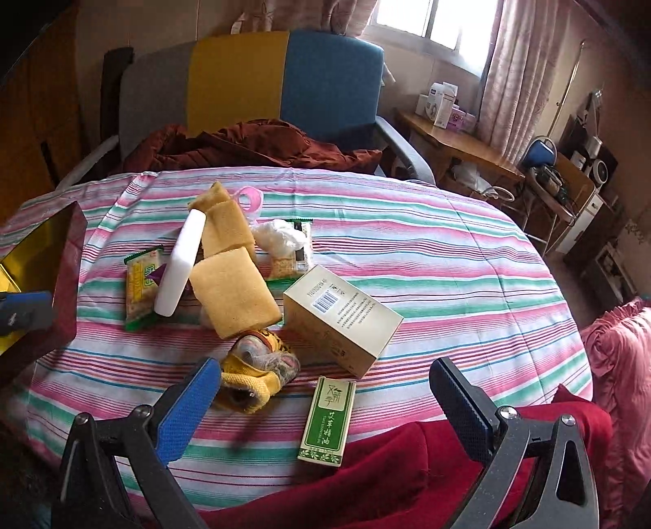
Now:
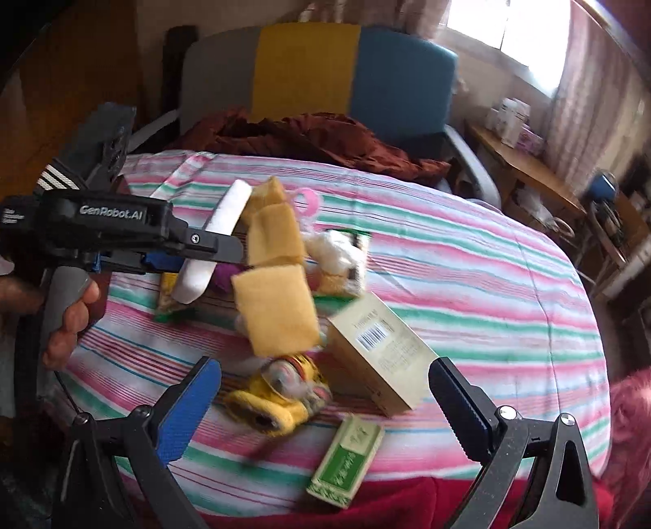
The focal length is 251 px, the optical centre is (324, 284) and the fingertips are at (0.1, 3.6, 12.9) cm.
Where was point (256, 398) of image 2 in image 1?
[230, 374]
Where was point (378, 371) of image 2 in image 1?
[338, 329]
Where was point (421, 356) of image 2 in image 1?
[377, 312]
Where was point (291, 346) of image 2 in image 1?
[251, 321]
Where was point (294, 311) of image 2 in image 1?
[249, 289]
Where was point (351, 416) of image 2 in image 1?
[322, 378]
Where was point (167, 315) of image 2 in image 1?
[136, 322]
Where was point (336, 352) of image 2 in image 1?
[296, 326]
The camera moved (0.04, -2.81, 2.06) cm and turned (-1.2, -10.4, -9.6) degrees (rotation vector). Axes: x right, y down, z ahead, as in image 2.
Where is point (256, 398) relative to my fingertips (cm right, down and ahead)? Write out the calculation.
In image 1: (230, 374)
Lens distortion: too large to triangulate
Estimated depth ≈ 16.2 cm
Right of the camera ≈ -4.9 cm
Down from the camera ≈ 8.1 cm
From the fingertips = (right, down, depth) - fingertips = (-4.9, 8.1, 16.2) - (0.1, 3.6, 12.9) = (-5.0, 4.5, 3.3) cm
If I closed now, would that point be between the fingertips? no
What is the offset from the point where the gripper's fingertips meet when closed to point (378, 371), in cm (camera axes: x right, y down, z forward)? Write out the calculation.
In image 1: (338, 329)
Lens distortion: too large to triangulate
Estimated depth ≈ 17.6 cm
Right of the camera ≈ 4.0 cm
Down from the camera ≈ 6.5 cm
From the fingertips = (right, down, depth) - fingertips = (4.0, 6.5, 17.6) - (0.1, 3.6, 12.9) = (3.9, 2.9, 4.7) cm
If I closed now, would that point be between the fingertips? no
